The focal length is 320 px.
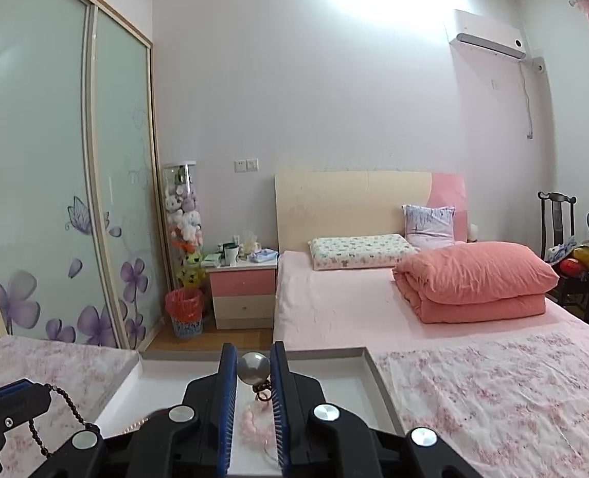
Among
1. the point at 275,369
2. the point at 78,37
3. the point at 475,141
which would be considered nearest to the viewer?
the point at 275,369

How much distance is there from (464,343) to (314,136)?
1713 mm

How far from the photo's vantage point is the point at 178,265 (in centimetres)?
220.7

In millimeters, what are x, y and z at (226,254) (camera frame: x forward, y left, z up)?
(2103, 455, -100)

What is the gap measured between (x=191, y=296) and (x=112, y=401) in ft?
6.042

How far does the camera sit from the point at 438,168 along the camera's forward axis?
226.2 centimetres

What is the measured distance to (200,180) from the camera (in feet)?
7.374

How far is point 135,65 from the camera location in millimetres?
1817

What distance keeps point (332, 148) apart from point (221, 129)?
808 mm

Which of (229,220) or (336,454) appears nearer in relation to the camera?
(336,454)

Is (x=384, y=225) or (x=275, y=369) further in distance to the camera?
(x=384, y=225)

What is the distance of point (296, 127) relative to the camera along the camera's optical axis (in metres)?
2.205

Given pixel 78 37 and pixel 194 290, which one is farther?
pixel 194 290

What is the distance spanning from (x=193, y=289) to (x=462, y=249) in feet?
5.557

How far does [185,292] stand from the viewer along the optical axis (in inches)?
81.48

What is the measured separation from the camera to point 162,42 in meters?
2.043

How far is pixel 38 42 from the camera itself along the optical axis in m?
0.857

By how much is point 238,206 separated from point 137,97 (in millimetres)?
1106

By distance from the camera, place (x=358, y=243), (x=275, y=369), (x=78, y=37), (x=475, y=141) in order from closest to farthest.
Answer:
(x=275, y=369) < (x=78, y=37) < (x=358, y=243) < (x=475, y=141)

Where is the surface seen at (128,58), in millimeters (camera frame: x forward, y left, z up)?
(1708, 1071, 1287)

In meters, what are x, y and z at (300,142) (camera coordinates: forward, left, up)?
(2.223, -0.056, 0.699)

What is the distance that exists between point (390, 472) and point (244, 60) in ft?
8.230

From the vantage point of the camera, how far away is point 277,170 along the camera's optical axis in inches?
88.71
